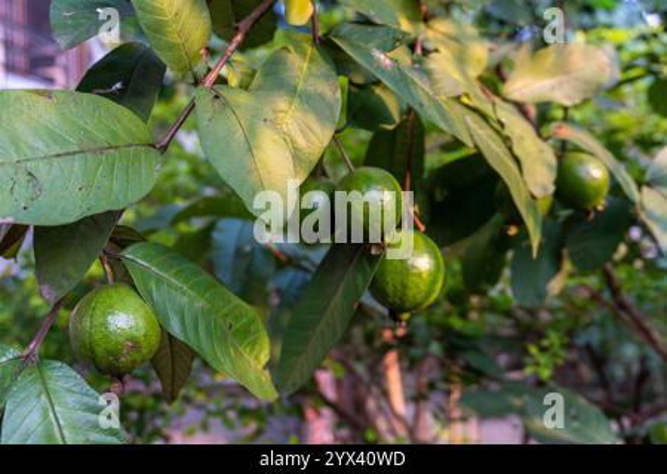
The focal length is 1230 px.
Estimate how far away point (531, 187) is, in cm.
77.2
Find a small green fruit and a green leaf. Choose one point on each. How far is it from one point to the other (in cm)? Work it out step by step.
Small green fruit: pixel (114, 329), depth: about 60.5 cm
Green leaf: pixel (271, 122), depth: about 63.9 cm
Difference in the image plane: about 13.0 cm
Depth difference = 63.9 - 60.5 = 3.4 cm
Straight-line distance = sqrt(difference in the image plane^2 + depth difference^2) = sqrt(13.0^2 + 3.4^2) = 13.4 cm
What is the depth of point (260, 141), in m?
0.613
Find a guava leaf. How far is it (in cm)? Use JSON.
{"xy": [203, 314], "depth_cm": 62.6}
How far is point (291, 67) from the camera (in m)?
0.686
